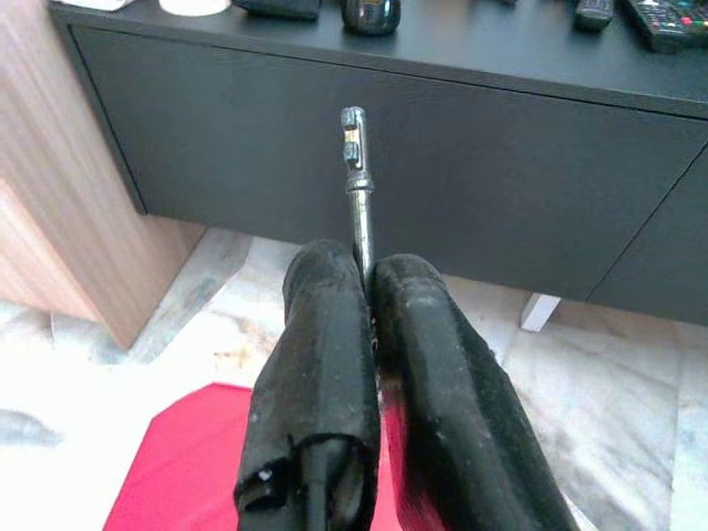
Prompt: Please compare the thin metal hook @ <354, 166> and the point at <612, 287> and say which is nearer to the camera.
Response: thin metal hook @ <354, 166>

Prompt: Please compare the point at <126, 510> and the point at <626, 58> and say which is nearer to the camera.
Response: point at <126, 510>

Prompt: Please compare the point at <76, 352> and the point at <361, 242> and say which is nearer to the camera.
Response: point at <361, 242>

